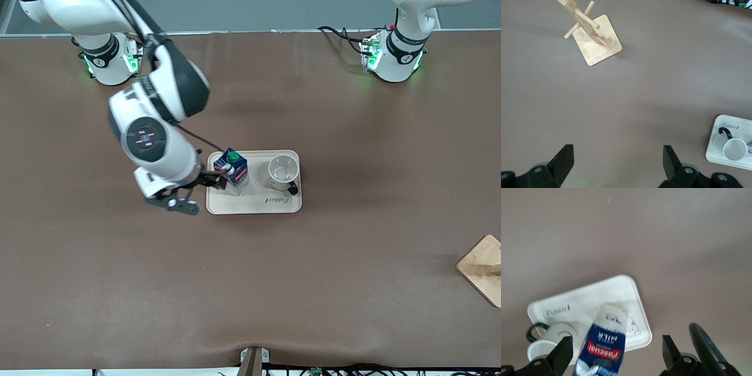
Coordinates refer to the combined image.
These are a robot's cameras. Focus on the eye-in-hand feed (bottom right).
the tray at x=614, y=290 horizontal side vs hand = Left
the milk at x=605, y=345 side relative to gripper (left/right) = Left
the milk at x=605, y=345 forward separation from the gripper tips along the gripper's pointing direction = 7.7 centimetres
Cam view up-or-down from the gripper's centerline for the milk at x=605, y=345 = Down
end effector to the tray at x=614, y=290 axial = 23.2 centimetres
